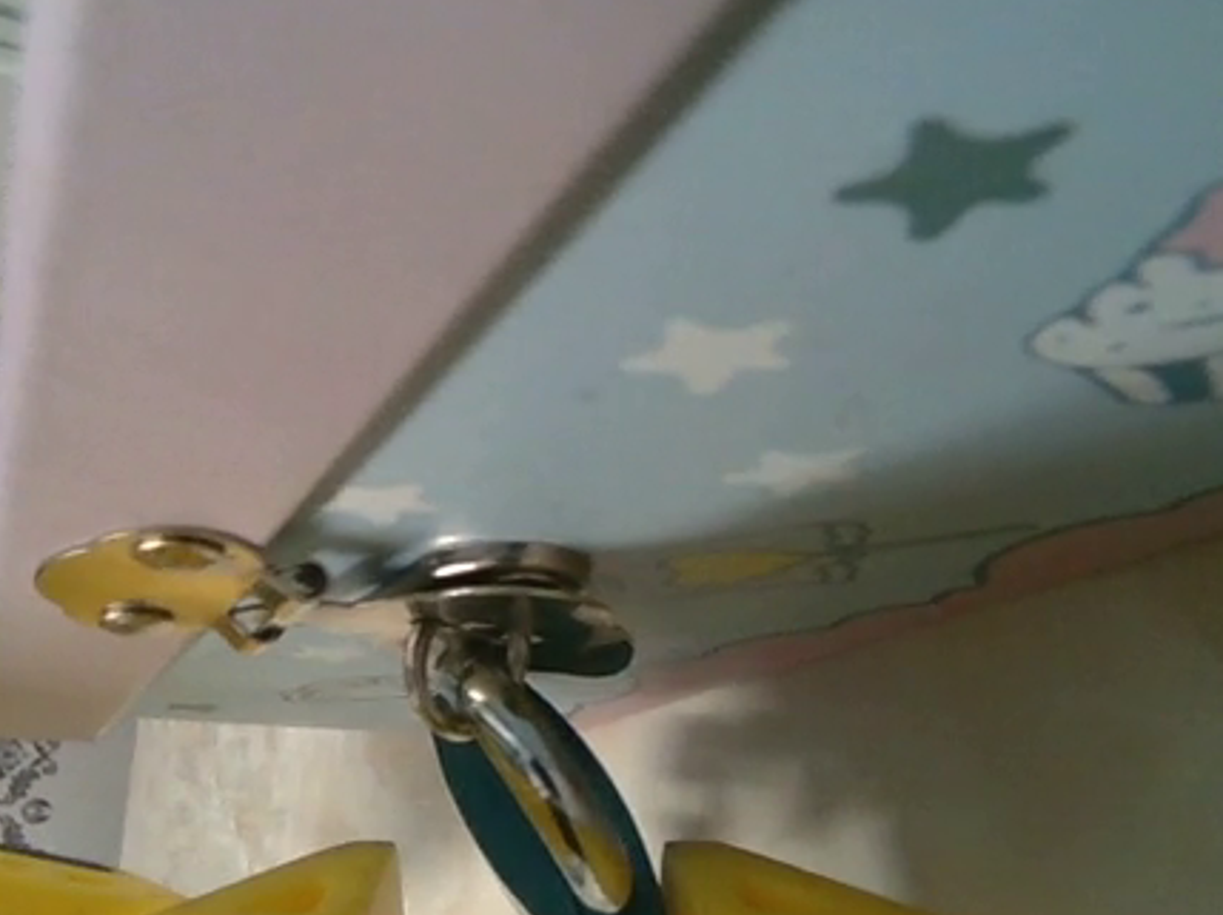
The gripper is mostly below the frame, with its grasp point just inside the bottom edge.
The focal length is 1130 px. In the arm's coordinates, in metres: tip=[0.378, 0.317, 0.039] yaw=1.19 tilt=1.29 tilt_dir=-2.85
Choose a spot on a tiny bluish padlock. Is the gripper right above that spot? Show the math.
Tiny bluish padlock: pixel (531, 828)
Where the gripper would land: (535, 897)
Offset right in the picture ≈ 0.008 m
Offset up in the picture ≈ 0.005 m
Picture right, in the arm's axes = (cos(yaw), sin(yaw)) = (cos(1.19), sin(1.19)) = (0.372, 0.928)
Picture up, in the arm's axes = (-sin(yaw), cos(yaw)) = (-0.928, 0.372)
Move = offset right × picture right + offset up × picture up = 0.008 × (0.372, 0.928) + 0.005 × (-0.928, 0.372) = (-0.002, 0.009) m
Goal = tip + move = (0.378, 0.317) + (-0.002, 0.009) = (0.376, 0.326) m
Length of the move = √((-0.002)² + 0.009²) = 0.009 m
Lined up (within 0.02 m)? 0.009 < 0.02, so yes
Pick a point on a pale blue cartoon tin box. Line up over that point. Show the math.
Pale blue cartoon tin box: pixel (987, 149)
Where the gripper would land: (535, 897)
Offset right in the picture ≈ 0.069 m
Offset up in the picture ≈ 0.022 m
Picture right, in the arm's axes = (cos(yaw), sin(yaw)) = (cos(1.19), sin(1.19)) = (0.372, 0.928)
Picture up, in the arm's axes = (-sin(yaw), cos(yaw)) = (-0.928, 0.372)
Move = offset right × picture right + offset up × picture up = 0.069 × (0.372, 0.928) + 0.022 × (-0.928, 0.372) = (0.005, 0.072) m
Goal = tip + move = (0.378, 0.317) + (0.005, 0.072) = (0.383, 0.389) m
Length of the move = √(0.005² + 0.072²) = 0.072 m
Lined up already (within 0.02 m)? 0.072 ≥ 0.02, so no
